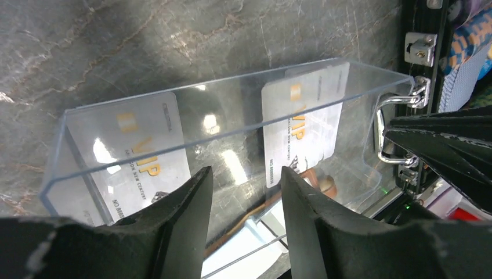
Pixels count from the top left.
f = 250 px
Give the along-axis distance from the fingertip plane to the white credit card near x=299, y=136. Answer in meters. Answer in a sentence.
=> The gripper's remaining advance to be level with the white credit card near x=299, y=136 is 0.058 m.
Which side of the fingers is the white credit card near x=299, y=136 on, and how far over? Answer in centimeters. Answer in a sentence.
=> Laterally, the white credit card near x=299, y=136 lies away from the gripper tips by 4.5 cm right.
